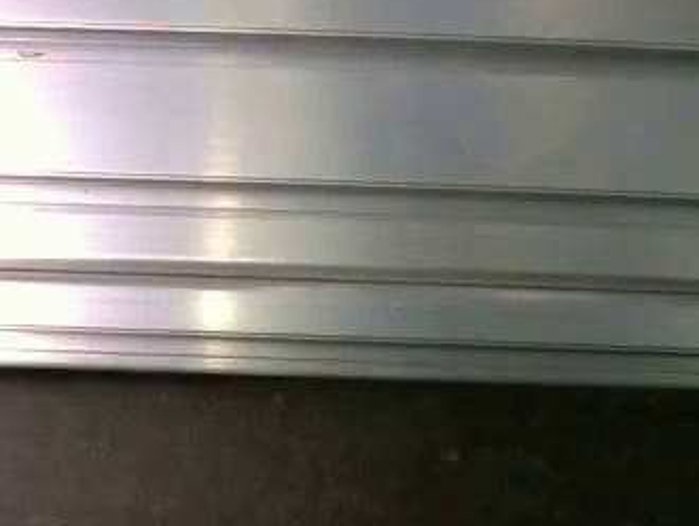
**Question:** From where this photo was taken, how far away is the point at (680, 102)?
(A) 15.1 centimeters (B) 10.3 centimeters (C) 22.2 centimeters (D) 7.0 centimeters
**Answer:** C

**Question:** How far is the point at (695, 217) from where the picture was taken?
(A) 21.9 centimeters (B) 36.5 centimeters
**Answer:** A

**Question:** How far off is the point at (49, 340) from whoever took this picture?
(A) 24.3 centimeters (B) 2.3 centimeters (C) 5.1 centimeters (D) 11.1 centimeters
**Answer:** A

